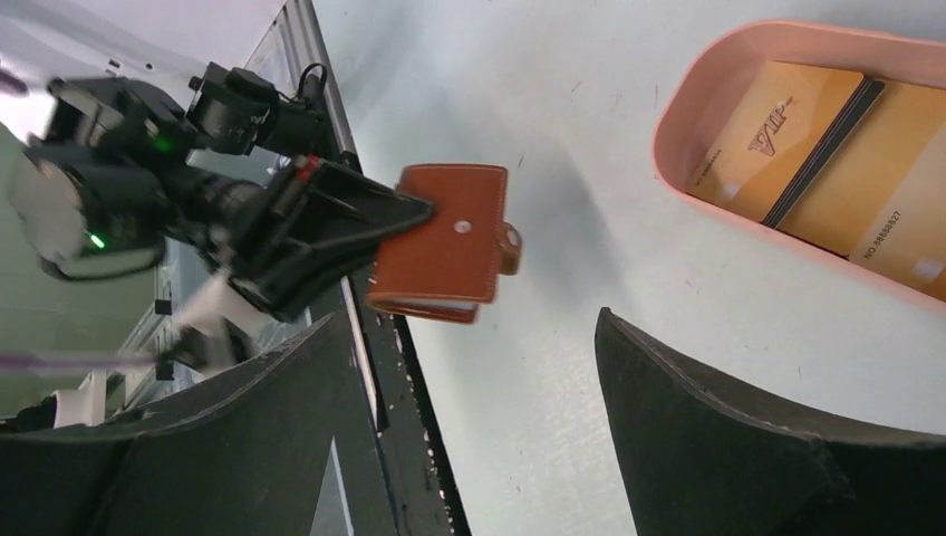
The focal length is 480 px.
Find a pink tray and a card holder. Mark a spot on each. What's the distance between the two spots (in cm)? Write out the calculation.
Pink tray: pixel (881, 55), depth ≈ 22.6 cm
Card holder: pixel (442, 262), depth ≈ 29.8 cm
Gap across the image ≈ 23.5 cm
Depth gap = 29.8 - 22.6 = 7.2 cm
Straight-line distance = sqrt(gap across the image^2 + depth gap^2) = sqrt(23.5^2 + 7.2^2) = 24.6 cm
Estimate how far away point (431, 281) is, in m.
0.293
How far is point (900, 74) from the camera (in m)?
0.229
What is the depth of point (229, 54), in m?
0.792
